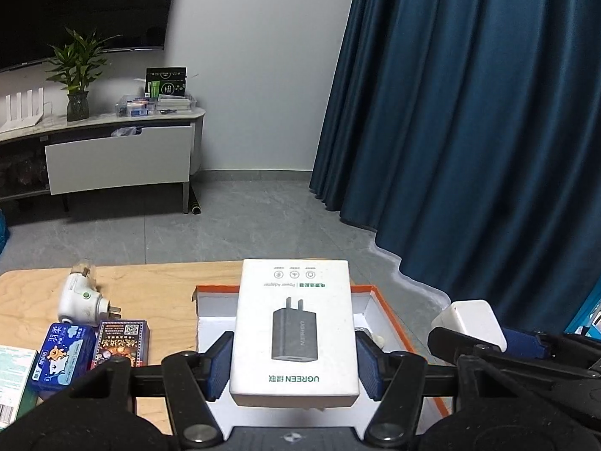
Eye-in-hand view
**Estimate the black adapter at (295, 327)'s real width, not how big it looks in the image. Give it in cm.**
1.9 centimeters.

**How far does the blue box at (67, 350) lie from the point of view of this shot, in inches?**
9.7 inches.

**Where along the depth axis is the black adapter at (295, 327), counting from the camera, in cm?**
13.8 centimeters.

